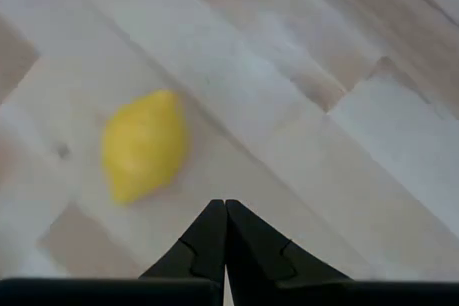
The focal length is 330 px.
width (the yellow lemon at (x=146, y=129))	0.045 metres
